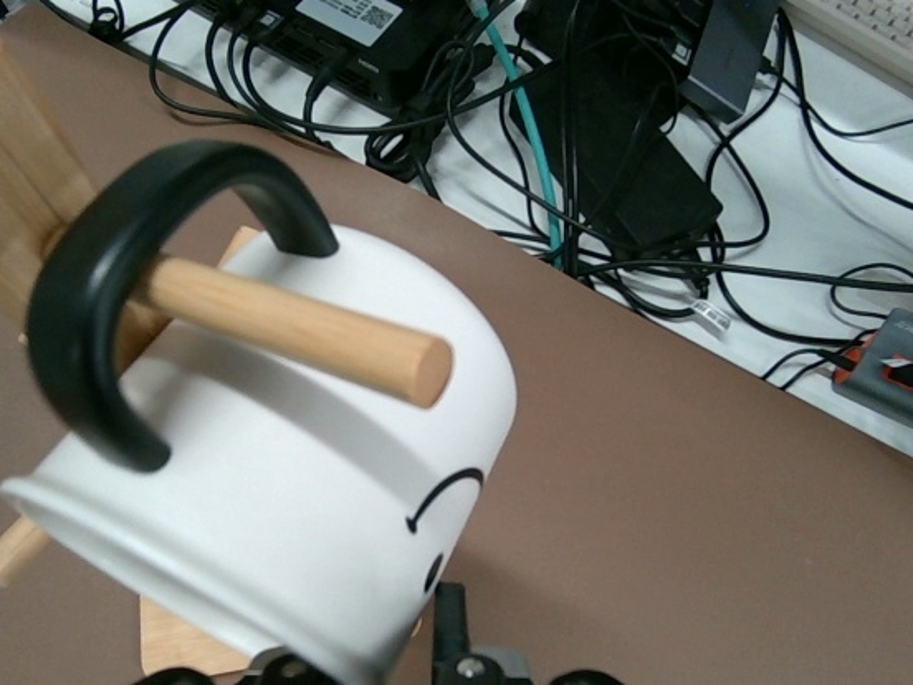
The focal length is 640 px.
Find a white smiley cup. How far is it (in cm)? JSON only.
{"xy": [286, 505], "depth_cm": 11.4}
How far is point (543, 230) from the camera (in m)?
0.51
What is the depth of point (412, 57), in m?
0.50
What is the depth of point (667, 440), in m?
0.44
